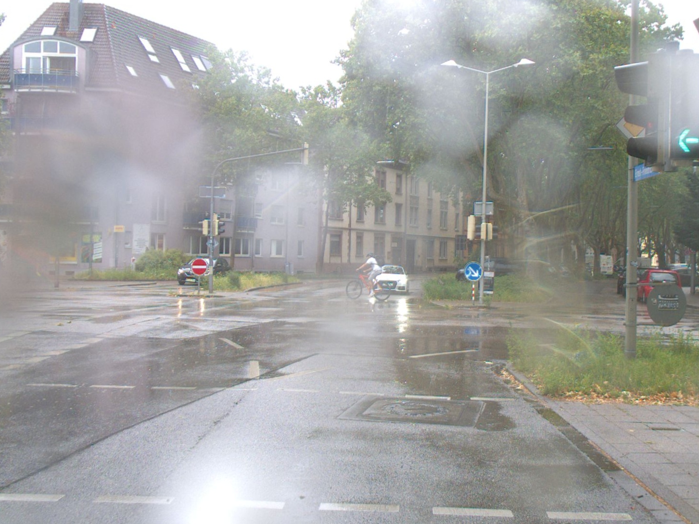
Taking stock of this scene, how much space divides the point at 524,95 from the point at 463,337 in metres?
13.6

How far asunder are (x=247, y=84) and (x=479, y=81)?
2250 centimetres

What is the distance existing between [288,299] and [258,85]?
92.7 feet

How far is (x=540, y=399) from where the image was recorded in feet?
27.6

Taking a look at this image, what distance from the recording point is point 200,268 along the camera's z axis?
97.0 ft

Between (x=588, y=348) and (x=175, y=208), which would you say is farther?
(x=175, y=208)

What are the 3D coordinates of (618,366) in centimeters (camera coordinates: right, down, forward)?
(345, 127, 985)

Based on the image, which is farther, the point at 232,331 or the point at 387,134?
the point at 387,134

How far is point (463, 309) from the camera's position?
88.7ft

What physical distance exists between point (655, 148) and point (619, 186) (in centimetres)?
43

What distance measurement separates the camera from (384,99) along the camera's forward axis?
3361cm

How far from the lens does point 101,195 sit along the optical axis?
173ft

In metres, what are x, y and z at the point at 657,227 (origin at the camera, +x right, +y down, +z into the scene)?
(2.66, -0.28, 6.59)

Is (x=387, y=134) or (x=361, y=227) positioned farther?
(x=361, y=227)

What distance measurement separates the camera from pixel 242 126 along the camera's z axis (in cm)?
5292

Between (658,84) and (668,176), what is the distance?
2.48 feet

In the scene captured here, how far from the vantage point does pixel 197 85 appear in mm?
53517

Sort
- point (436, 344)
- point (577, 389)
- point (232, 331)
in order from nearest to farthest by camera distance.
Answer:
point (577, 389)
point (436, 344)
point (232, 331)

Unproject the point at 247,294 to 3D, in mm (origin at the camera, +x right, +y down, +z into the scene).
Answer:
(-3873, 1178, 29725)

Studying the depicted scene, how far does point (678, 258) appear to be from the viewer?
21.4 ft

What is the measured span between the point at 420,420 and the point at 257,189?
132ft

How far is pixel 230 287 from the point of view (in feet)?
114

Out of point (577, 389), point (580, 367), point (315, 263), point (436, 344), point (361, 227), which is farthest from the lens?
point (361, 227)
